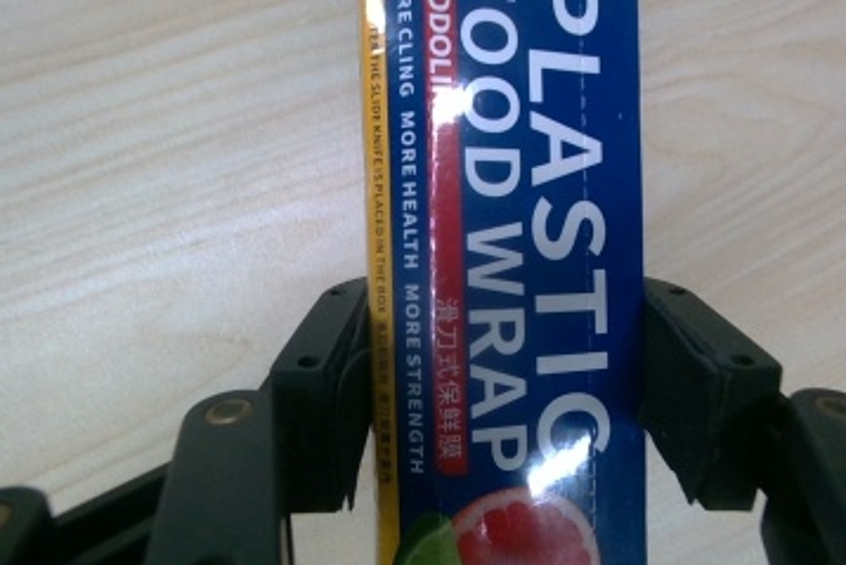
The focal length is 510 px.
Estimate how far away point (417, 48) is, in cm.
7.9
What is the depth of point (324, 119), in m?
0.13
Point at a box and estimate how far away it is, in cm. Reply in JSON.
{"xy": [499, 79], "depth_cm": 8.0}
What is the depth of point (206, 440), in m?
0.06
